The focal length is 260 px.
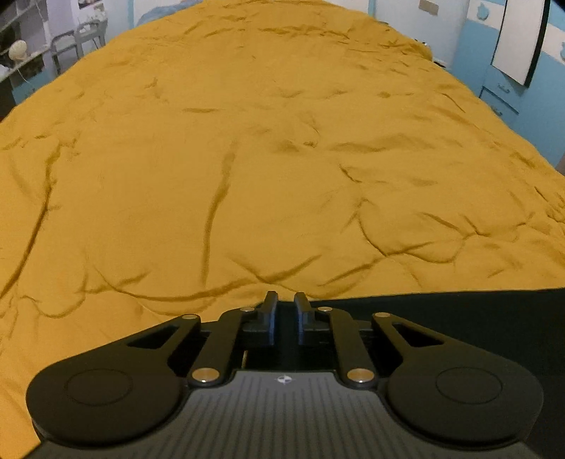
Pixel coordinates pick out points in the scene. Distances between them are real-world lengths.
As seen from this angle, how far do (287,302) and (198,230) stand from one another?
9.2 centimetres

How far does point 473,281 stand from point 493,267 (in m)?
0.04

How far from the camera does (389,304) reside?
5.61 inches

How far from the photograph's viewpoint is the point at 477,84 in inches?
47.03

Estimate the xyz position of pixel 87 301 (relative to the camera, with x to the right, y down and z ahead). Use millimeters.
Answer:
(-141, 48, 147)

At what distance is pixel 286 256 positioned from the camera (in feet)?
0.61

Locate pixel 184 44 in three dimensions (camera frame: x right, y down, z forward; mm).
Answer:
(-332, -646, 676)

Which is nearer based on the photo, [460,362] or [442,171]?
[460,362]

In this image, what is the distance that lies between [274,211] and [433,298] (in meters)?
0.14

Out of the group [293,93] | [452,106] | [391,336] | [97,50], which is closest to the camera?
[391,336]

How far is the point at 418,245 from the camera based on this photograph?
7.64 inches

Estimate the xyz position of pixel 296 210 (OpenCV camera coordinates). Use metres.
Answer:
(0.011, -0.019, 0.215)

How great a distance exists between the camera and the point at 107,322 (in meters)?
0.14

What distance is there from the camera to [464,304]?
0.459 feet

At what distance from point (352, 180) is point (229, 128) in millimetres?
157

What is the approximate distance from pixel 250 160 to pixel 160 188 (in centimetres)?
9.1

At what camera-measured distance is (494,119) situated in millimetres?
458

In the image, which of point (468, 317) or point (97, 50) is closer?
point (468, 317)

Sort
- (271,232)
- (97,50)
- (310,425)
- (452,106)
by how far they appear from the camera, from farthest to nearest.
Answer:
(97,50) → (452,106) → (271,232) → (310,425)

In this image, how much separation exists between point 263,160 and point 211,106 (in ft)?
0.52

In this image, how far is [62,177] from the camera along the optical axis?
239 millimetres

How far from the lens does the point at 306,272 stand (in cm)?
17.7

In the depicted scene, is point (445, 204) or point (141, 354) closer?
point (141, 354)
